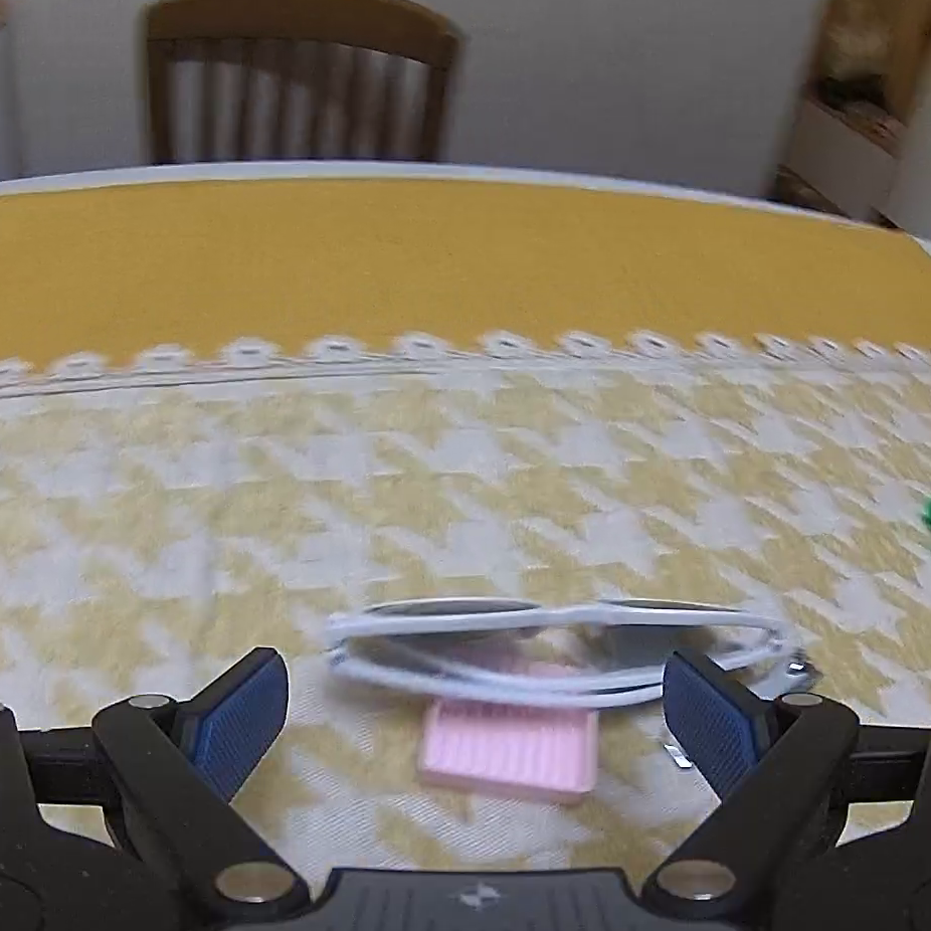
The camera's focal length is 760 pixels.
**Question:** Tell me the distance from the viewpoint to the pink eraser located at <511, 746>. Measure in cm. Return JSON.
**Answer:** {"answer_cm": 18.2}

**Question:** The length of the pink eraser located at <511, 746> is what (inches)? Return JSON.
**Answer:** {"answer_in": 1.8}

